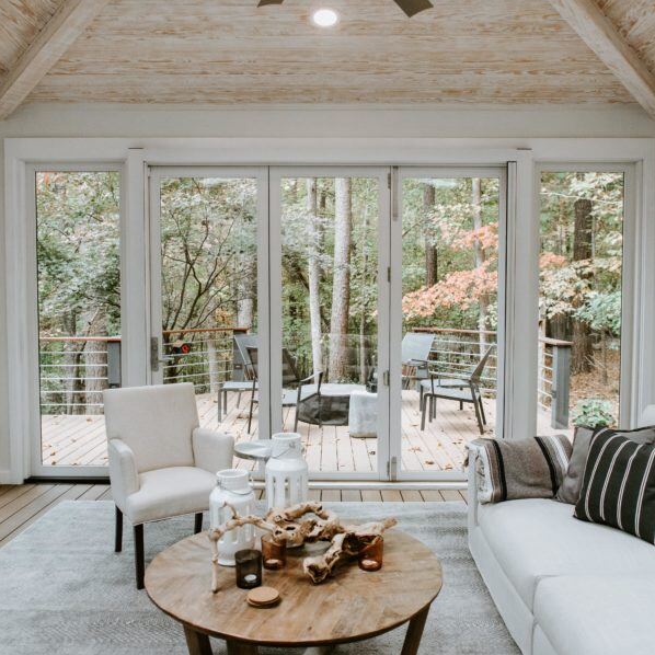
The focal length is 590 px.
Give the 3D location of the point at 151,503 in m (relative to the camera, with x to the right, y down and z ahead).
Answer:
(-0.82, 0.82, 2.77)

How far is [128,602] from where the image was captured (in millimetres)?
2555

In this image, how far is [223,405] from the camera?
167 inches

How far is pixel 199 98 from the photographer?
397 cm

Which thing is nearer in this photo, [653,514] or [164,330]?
[653,514]

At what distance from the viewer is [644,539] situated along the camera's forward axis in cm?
220

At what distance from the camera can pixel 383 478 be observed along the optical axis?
4.22m

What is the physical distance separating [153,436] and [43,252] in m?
1.90

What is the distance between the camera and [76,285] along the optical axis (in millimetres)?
4293

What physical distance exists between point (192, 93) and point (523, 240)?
2436 mm

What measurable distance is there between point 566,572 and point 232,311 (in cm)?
283

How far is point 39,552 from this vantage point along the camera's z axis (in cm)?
306

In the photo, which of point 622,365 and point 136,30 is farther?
point 622,365

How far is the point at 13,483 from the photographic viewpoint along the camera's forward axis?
165 inches

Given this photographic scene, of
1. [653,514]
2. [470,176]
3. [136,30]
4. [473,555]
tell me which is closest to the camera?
[653,514]

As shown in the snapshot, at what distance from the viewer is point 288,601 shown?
1.82 meters

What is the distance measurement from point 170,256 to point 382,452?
2055 millimetres

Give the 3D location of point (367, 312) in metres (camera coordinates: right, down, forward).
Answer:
(0.28, -0.10, 4.20)

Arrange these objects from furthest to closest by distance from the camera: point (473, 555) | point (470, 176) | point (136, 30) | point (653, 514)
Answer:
point (470, 176)
point (136, 30)
point (473, 555)
point (653, 514)

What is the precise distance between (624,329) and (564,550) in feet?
8.35

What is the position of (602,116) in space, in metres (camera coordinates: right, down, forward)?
(1.88, -1.44, 4.04)

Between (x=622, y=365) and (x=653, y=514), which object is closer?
(x=653, y=514)

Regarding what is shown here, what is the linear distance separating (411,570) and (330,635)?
1.59 feet
